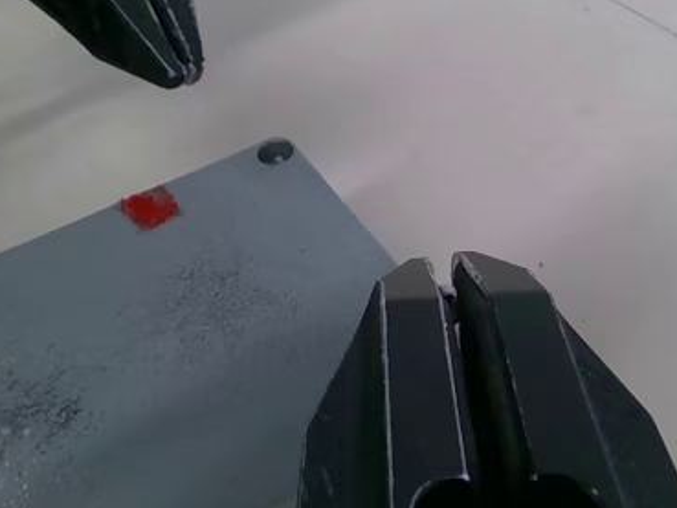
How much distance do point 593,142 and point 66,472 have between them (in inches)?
6.65

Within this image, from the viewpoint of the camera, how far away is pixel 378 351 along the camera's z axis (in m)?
0.072

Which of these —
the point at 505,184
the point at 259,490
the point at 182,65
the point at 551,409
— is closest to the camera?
the point at 551,409

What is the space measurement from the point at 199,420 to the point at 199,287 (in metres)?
0.025

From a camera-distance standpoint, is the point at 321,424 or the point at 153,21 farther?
the point at 153,21

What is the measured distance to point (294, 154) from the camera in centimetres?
14.0

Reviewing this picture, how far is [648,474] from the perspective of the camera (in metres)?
0.061

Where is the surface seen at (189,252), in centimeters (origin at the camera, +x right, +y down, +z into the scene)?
(-2.6, 0.0, 12.6)

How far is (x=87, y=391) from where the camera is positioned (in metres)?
0.108

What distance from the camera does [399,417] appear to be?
0.063 m

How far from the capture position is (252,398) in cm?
10.5

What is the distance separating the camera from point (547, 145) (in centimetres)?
20.9

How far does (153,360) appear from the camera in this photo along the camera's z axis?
0.111 m

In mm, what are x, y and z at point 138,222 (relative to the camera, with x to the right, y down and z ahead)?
(-36, -6, 131)

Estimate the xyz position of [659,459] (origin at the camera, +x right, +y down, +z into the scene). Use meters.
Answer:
(0.029, 0.018, 0.062)

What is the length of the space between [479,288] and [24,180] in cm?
17.4

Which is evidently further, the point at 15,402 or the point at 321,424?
the point at 15,402

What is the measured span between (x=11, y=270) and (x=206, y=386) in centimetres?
4.4

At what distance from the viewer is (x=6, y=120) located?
0.767 ft

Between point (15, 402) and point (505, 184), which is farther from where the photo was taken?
point (505, 184)

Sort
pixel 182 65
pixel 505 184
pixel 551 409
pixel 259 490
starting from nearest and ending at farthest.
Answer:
1. pixel 551 409
2. pixel 259 490
3. pixel 182 65
4. pixel 505 184

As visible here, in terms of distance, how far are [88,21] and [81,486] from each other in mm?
80

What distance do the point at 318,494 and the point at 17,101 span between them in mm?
218
